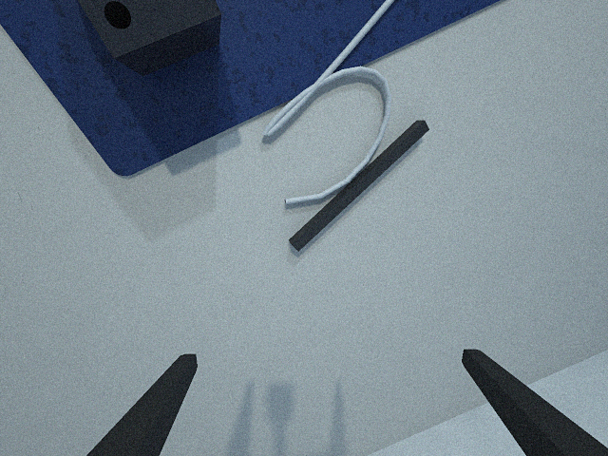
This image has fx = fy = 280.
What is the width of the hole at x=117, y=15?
1.2 centimeters
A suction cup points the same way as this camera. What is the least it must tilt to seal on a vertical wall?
63°
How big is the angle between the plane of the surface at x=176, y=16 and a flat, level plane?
0°
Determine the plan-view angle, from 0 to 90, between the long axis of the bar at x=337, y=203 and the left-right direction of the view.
40°
